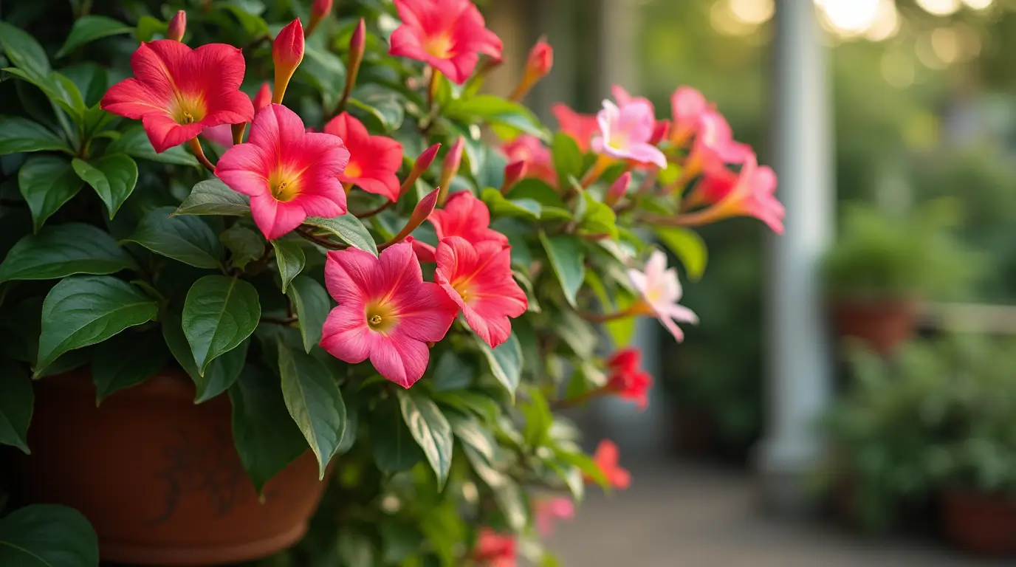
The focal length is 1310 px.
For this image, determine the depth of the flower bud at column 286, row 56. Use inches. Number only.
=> 27.6
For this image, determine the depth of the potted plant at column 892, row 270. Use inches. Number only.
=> 109.7
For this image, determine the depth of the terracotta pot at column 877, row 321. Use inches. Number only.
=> 111.2
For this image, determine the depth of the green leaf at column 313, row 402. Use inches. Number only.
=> 27.5
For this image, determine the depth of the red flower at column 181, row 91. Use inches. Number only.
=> 26.6
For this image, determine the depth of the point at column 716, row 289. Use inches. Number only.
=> 144.1
